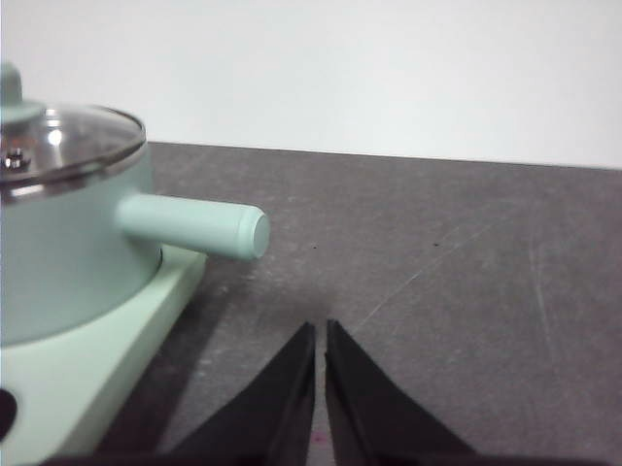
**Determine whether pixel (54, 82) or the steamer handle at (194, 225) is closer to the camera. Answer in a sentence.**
The steamer handle at (194, 225) is nearer.

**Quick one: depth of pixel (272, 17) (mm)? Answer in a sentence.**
The depth is 655 mm.

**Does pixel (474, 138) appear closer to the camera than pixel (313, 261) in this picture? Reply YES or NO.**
NO

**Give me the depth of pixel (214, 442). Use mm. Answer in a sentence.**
Its depth is about 69 mm.

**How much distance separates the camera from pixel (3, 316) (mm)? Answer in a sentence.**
The depth is 231 mm.

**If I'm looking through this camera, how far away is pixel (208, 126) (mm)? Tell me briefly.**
743 mm from the camera.

